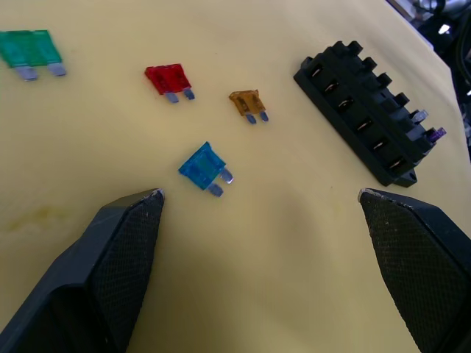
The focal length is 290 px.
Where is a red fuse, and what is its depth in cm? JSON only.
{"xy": [167, 77], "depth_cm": 12.9}
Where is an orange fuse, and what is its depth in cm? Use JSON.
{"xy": [246, 102], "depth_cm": 15.3}
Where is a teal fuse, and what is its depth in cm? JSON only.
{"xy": [202, 165], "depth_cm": 11.5}
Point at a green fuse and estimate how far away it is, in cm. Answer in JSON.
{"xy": [27, 48], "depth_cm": 10.3}
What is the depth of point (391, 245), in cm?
8.2
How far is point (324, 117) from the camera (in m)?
0.20
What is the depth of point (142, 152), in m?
0.11
